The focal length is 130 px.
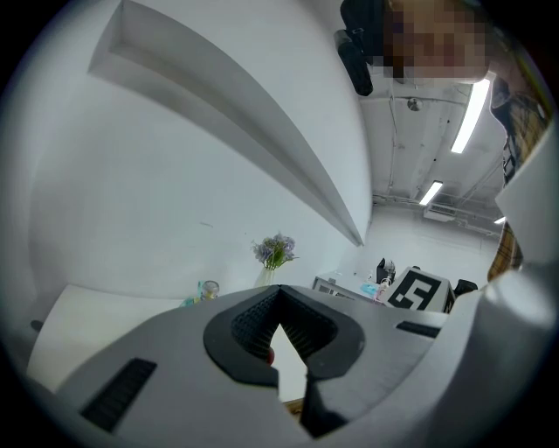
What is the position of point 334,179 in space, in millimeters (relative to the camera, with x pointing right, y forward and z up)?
(346, 758, 258)

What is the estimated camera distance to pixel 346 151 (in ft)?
2.876

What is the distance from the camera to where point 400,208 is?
3338 millimetres

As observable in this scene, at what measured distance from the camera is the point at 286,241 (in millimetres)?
375

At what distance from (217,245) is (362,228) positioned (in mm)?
2617

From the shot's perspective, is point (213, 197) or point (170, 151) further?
point (213, 197)

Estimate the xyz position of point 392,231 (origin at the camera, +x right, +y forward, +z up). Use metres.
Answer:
(3.544, 3.360, -0.305)

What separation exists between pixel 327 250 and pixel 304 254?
538 millimetres

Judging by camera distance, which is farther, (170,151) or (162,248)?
(162,248)

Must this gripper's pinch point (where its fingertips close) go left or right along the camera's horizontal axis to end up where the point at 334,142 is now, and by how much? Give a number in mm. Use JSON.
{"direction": "right", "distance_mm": 330}

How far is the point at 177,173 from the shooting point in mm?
314

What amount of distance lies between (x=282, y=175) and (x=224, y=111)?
376 mm

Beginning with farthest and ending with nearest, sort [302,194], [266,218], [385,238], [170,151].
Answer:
[385,238] → [302,194] → [266,218] → [170,151]

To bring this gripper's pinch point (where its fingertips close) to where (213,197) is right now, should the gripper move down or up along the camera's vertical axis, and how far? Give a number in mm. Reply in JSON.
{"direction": "up", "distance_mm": 135}

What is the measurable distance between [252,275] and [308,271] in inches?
25.97

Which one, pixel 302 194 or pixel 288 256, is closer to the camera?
pixel 288 256

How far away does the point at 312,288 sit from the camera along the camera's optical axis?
1278mm

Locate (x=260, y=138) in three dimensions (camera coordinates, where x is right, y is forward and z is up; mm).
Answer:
(-75, 494, 345)

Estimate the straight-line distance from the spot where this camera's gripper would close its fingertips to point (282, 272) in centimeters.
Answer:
74.3

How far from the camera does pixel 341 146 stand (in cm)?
77.3

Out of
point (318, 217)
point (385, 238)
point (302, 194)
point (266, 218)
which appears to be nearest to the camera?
point (266, 218)

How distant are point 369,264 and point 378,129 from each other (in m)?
3.667

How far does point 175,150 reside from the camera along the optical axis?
290 mm

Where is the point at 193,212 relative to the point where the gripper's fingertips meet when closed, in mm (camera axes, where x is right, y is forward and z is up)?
(-276, 263, 83)

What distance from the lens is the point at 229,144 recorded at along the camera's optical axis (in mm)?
408

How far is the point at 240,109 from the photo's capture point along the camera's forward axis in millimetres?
387

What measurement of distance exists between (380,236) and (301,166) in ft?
14.015
